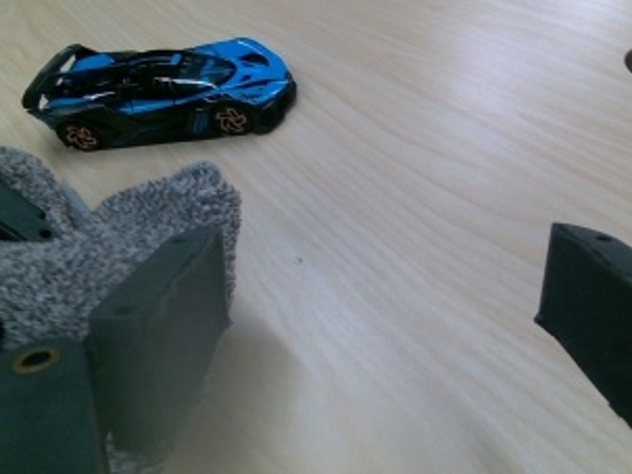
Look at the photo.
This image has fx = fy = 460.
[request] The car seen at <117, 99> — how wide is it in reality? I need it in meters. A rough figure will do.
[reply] I'd put it at 0.05 m.
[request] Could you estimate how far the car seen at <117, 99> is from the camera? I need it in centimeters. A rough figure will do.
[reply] The car seen at <117, 99> sits about 25 cm away.
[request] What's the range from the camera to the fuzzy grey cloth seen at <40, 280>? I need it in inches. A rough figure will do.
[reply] 4 in, roughly.
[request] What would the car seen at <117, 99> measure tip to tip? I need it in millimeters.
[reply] 153 mm or so.
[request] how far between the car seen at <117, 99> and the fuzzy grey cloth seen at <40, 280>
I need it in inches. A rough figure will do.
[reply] Around 7 in.
